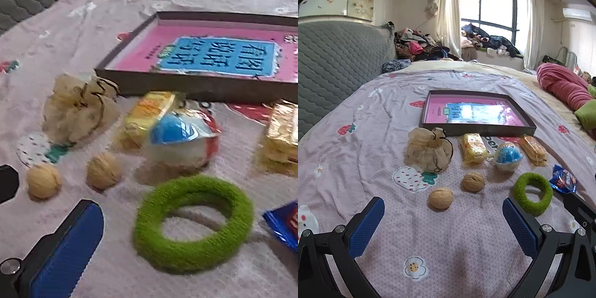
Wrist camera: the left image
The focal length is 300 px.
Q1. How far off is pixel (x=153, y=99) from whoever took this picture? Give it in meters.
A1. I'd estimate 0.323 m.

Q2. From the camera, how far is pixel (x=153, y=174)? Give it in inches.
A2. Close to 10.3 in.

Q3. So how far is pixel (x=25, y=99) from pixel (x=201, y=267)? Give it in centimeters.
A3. About 34.6 cm, straight-line.

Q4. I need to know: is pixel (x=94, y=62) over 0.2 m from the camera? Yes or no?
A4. Yes

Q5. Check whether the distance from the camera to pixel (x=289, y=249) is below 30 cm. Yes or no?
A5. Yes

